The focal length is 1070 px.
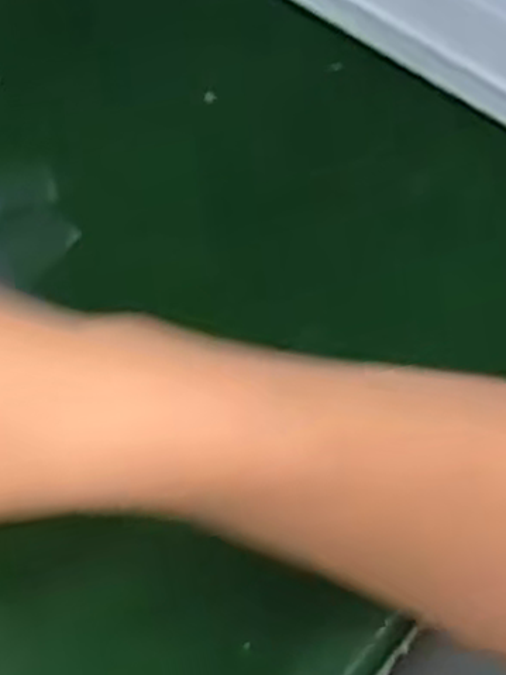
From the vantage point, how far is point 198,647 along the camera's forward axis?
1.051ft

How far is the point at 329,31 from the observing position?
18.37 inches

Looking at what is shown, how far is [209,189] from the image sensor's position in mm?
414

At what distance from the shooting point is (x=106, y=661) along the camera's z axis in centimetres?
31.3

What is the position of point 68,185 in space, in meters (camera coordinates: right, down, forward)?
(-0.070, -0.057, 0.410)

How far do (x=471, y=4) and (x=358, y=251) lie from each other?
10.4 centimetres

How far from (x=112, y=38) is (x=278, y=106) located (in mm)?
74

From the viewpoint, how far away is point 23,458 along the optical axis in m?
0.215

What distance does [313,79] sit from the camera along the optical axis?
0.449 metres

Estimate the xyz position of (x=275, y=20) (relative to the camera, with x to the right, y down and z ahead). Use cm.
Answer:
(0.8, -12.9, 46.7)

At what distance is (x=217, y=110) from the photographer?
43.7 cm

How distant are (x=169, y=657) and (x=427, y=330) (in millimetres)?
149

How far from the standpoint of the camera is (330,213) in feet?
1.356

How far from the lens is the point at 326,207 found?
414mm

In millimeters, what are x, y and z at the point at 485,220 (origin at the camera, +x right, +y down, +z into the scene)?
(87, -43, 425)
